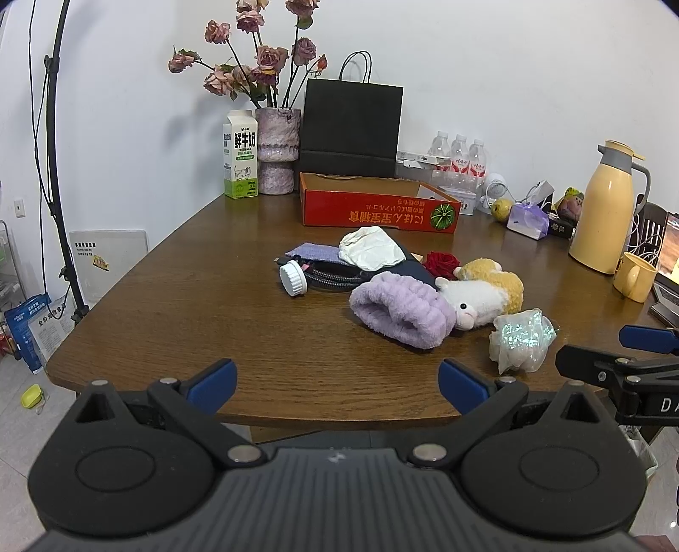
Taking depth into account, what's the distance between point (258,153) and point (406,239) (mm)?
457 millimeters
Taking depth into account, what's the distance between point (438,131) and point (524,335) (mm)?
794 millimeters
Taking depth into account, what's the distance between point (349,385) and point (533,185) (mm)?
1038 millimeters
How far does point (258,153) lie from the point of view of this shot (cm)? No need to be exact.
76 centimeters
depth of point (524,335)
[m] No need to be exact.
0.24 meters
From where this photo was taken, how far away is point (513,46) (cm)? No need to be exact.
69 centimeters
